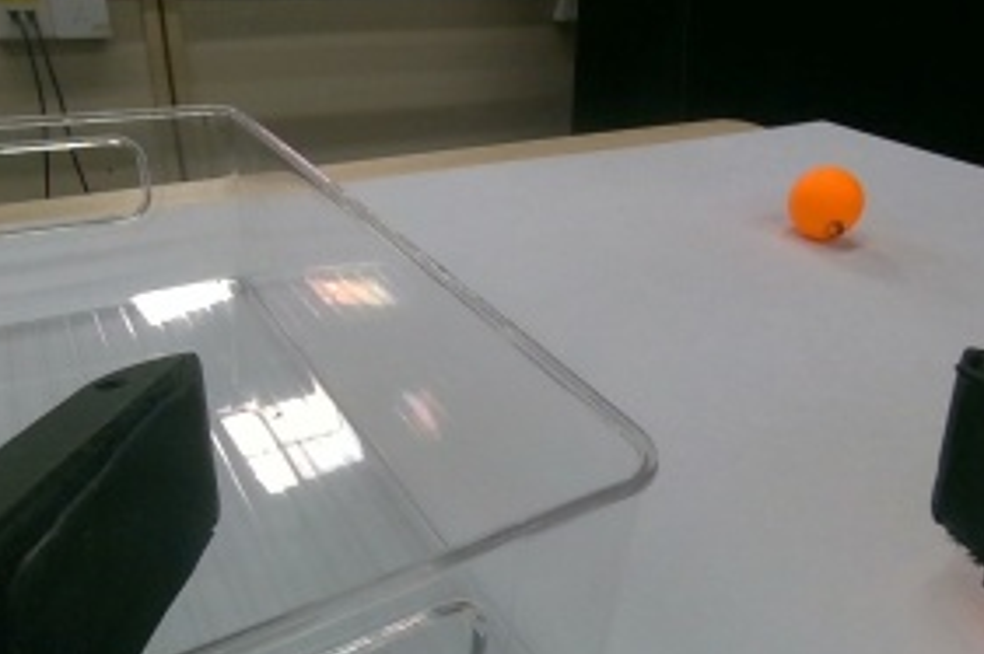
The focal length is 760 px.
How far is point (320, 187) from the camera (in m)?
0.229
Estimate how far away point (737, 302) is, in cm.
35.7
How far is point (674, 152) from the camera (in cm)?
56.5
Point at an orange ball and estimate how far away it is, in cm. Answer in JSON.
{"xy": [828, 201], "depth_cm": 41.5}
